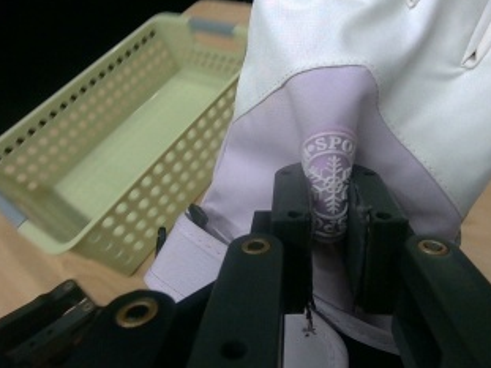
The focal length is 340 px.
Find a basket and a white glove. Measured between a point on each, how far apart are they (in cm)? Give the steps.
Basket: at (92, 174), depth ~ 42.4 cm
White glove: at (393, 81), depth ~ 9.4 cm
Difference across the image ~ 27.4 cm
Depth difference = 42.4 - 9.4 = 33.0 cm
Straight-line distance = sqrt(difference across the image**2 + depth difference**2) = sqrt(27.4**2 + 33.0**2) = 42.9 cm
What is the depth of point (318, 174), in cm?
9.1
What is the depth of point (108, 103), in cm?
44.8
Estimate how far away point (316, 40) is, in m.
0.093
